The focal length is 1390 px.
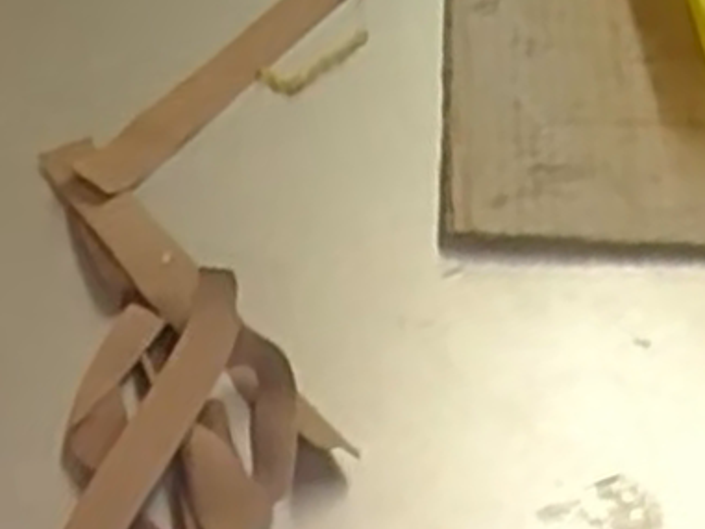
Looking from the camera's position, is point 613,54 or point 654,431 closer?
point 654,431

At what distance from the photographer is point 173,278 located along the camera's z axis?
0.438 m

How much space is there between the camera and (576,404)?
437mm

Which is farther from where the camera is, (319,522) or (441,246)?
(441,246)

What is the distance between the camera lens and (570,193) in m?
0.479

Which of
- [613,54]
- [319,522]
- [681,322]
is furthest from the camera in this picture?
[613,54]

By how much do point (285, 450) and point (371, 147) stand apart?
126 mm

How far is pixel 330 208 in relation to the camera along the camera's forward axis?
469 mm

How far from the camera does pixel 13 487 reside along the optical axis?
1.347 ft

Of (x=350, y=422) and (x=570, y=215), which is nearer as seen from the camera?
(x=350, y=422)

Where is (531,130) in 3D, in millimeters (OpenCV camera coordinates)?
(64, -48, 493)

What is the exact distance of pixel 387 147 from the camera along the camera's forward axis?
19.18 inches

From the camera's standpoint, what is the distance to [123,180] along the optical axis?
1.568 feet

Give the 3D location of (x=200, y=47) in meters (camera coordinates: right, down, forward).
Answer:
(-0.055, -0.080, 0.517)

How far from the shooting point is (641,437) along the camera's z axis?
433mm

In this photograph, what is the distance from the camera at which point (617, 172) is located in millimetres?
484

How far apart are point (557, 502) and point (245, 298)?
113 millimetres

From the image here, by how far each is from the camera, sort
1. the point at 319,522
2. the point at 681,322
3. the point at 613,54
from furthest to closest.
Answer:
the point at 613,54
the point at 681,322
the point at 319,522

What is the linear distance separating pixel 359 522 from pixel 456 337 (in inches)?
2.82

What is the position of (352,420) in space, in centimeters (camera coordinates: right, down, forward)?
(0.0, 4.7, 42.3)

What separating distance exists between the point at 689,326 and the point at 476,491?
98mm

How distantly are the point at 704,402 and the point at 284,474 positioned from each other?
0.455 ft

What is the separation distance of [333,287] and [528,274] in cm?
6.7
